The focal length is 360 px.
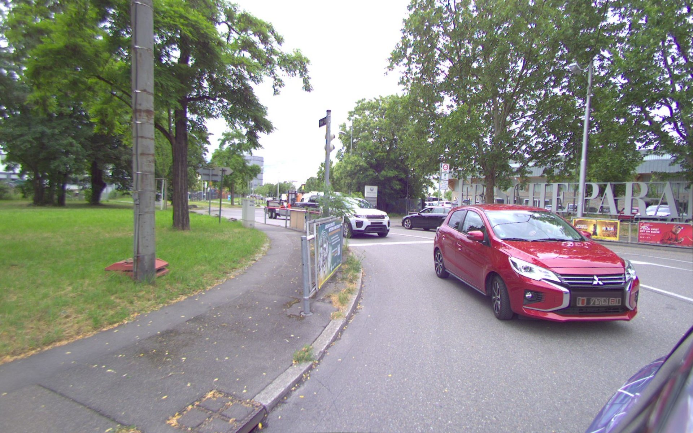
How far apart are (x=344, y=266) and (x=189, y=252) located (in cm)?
310

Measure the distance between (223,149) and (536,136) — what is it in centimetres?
5097

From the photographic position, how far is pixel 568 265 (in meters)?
4.20

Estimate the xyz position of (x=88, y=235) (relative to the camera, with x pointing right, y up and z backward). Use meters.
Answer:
(-6.41, -0.56, -9.06)

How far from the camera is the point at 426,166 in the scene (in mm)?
26411

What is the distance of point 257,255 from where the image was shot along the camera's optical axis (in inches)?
322

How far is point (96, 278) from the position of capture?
501 centimetres

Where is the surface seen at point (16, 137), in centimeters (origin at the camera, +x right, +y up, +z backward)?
(-1658, 367, -1822)

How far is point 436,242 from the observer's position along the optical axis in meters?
7.45

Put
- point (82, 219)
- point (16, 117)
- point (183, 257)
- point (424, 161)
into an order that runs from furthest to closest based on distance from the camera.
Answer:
1. point (424, 161)
2. point (16, 117)
3. point (82, 219)
4. point (183, 257)

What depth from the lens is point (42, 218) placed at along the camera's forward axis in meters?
12.6

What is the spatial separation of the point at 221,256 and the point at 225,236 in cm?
352

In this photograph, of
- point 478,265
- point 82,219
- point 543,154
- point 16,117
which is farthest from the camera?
point 543,154

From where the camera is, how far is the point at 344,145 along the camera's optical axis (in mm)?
42153

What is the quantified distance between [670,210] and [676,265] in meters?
20.0

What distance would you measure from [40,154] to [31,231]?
1549 cm

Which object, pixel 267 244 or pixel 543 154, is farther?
pixel 543 154

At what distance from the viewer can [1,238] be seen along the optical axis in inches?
320

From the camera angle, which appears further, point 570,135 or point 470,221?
point 570,135

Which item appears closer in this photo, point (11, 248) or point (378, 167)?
point (11, 248)

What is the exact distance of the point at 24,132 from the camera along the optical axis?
1813cm

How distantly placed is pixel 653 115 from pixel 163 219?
956 inches

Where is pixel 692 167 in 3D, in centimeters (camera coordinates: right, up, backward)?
(1830, 228, -1872)
